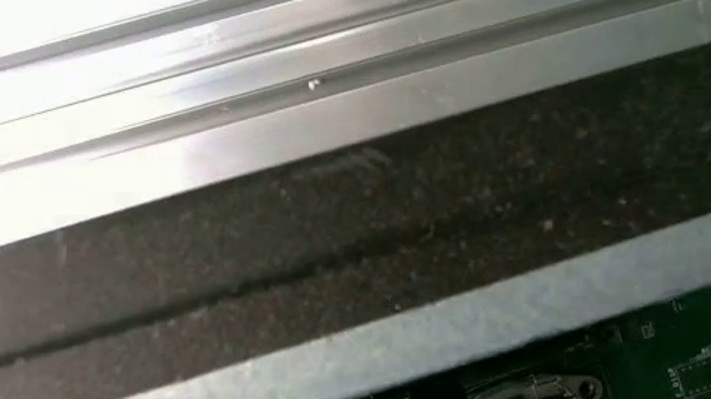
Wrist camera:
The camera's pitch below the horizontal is 87 deg.
